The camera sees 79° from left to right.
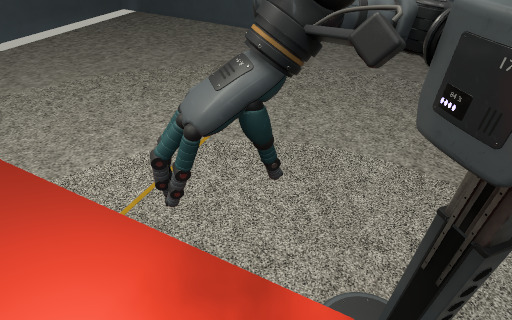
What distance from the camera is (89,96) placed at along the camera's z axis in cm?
302.2

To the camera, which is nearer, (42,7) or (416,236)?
(416,236)

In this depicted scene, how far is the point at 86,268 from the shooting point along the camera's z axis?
452 millimetres

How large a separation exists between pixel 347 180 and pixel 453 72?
1705mm

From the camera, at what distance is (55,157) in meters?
2.263

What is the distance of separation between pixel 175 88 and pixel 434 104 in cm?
297.8

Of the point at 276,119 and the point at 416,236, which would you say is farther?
the point at 276,119

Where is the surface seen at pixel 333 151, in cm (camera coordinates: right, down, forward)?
(59.2, -6.5, 236.6)

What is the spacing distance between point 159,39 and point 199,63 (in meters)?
1.130

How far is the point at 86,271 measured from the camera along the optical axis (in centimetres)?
44.8

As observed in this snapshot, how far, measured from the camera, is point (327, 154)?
7.662 ft

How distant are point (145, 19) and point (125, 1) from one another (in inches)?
33.30

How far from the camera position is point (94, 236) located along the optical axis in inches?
19.55

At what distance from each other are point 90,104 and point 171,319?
9.756ft

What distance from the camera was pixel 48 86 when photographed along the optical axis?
3183 millimetres

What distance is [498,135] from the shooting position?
413 mm

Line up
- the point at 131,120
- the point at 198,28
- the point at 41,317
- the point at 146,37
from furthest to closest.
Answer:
the point at 198,28
the point at 146,37
the point at 131,120
the point at 41,317

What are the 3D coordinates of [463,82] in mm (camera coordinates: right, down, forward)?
(297, -111, 443)

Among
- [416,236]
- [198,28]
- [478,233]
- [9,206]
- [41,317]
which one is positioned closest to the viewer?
[41,317]

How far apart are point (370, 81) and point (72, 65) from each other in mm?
3419

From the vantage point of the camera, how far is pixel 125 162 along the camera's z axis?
2229 mm

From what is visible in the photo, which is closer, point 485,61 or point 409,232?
point 485,61

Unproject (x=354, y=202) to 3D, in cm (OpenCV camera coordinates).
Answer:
(61.9, 26.7, 194.6)
